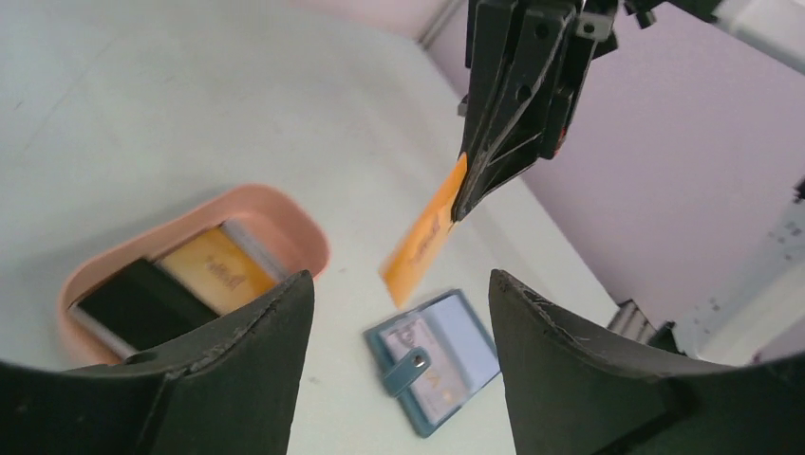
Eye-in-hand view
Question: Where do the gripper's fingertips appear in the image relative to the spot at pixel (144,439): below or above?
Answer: Above.

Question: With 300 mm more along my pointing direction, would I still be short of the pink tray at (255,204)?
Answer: No.

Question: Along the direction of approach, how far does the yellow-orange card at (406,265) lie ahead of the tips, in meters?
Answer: About 0.037 m.

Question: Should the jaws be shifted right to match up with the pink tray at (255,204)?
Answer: No.

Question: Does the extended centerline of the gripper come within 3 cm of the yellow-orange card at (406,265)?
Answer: No.

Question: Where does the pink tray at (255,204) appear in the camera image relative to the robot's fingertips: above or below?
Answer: Above.

